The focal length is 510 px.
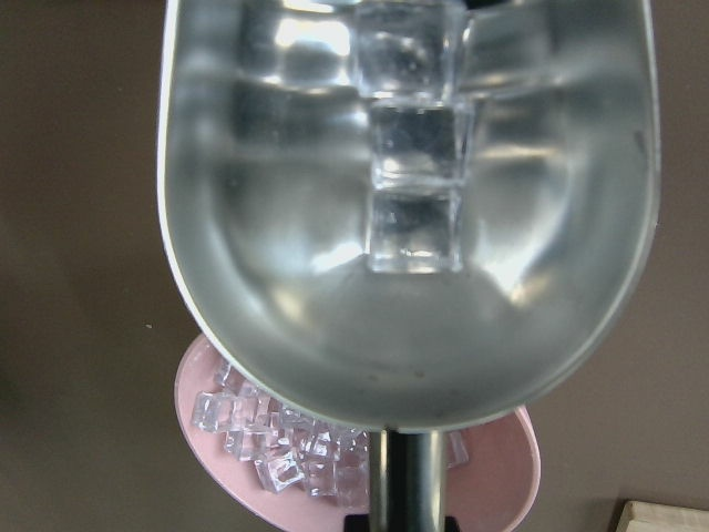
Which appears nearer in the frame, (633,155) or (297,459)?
(633,155)

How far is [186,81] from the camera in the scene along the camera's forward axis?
107 millimetres

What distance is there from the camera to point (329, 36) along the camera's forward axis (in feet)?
0.365

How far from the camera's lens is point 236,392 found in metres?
0.300

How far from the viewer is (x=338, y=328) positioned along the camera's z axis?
10.3cm

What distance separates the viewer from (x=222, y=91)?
109mm

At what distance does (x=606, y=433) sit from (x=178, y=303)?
1.044 feet

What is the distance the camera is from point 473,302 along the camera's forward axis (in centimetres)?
10.6

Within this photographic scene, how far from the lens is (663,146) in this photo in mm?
250

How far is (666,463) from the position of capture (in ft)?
1.153

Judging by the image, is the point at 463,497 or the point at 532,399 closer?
the point at 532,399

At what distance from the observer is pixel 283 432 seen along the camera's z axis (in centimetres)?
31.8

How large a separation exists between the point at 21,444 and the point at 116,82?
1.476 ft

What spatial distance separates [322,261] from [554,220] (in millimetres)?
50

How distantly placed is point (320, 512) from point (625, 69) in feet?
1.047

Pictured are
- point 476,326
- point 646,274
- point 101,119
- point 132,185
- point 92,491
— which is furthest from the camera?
point 92,491

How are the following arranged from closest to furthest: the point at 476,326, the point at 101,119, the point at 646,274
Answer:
1. the point at 476,326
2. the point at 646,274
3. the point at 101,119

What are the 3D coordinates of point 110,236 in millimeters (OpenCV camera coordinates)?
(-176, -20, 366)

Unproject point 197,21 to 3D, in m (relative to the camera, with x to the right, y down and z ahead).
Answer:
(-0.032, -0.050, 0.104)

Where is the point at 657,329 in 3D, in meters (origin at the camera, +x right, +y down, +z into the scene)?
(0.177, 0.038, 0.300)

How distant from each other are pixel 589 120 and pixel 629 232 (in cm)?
2.7

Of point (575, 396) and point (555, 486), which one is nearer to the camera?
point (575, 396)

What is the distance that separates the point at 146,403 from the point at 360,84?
1.400 feet
